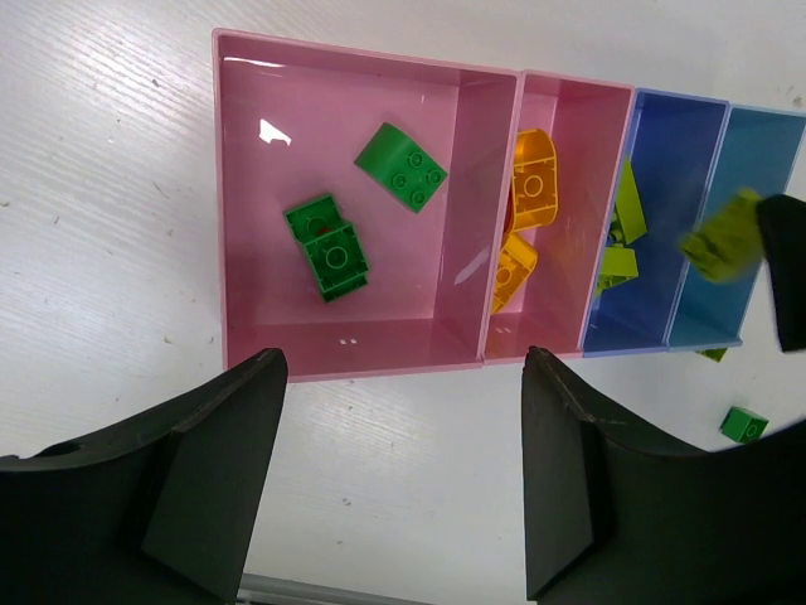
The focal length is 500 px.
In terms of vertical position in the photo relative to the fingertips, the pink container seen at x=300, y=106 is further up.
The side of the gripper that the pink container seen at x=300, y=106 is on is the left.
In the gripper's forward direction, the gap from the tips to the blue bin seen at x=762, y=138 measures 23.7 centimetres.
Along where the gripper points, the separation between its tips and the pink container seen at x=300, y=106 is 18.9 centimetres.
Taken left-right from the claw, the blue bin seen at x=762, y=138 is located 26.2 centimetres to the right.
